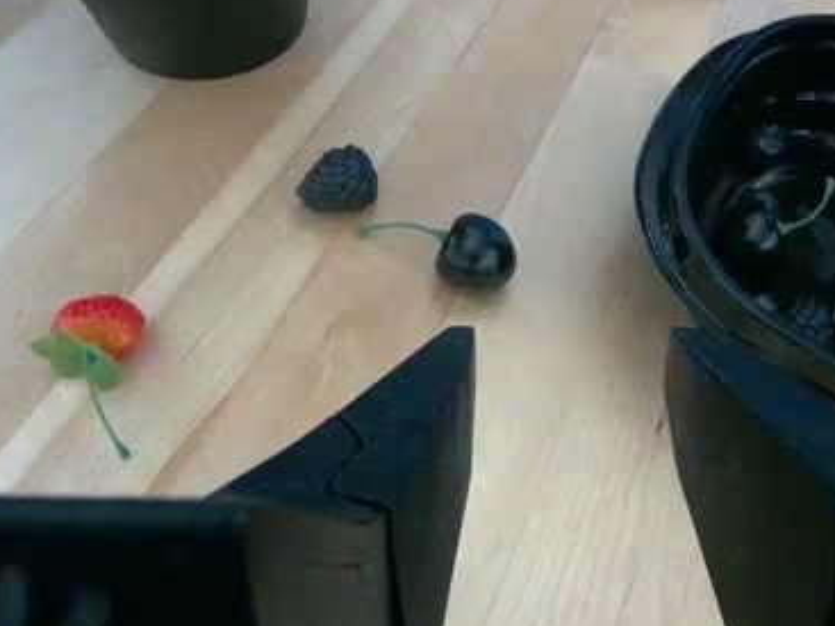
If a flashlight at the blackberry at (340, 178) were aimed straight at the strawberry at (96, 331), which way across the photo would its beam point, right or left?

left

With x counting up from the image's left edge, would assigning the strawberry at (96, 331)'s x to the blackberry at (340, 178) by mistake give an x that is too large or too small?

too small

